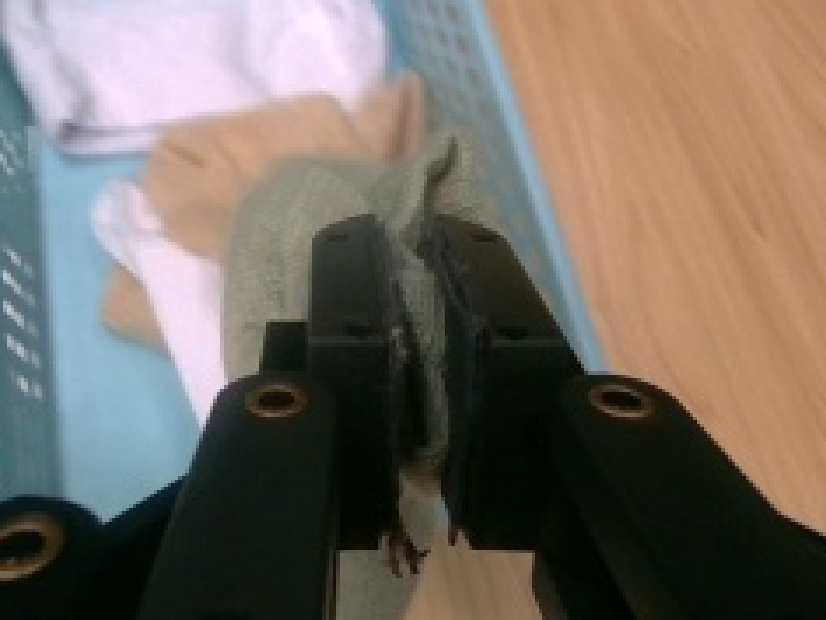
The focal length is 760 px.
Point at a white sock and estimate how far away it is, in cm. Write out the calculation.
Pixel: (134, 57)
Edges: (12, 64), (383, 64)
Apparent span = 383 - 12 = 371 px
Real span: about 16.4 cm
Depth = focal length * real span / apparent span = 760 * 16.4 / 371 = 33.6 cm
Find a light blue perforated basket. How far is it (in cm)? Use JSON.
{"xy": [36, 408], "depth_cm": 29.4}
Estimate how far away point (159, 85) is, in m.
0.338
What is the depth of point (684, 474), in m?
0.062
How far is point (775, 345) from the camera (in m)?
0.336
